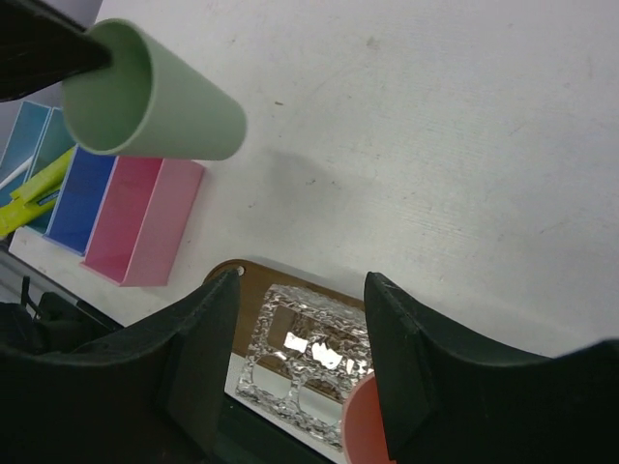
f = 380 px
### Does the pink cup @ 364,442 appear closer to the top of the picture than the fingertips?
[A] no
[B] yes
A

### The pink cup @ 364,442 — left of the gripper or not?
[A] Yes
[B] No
B

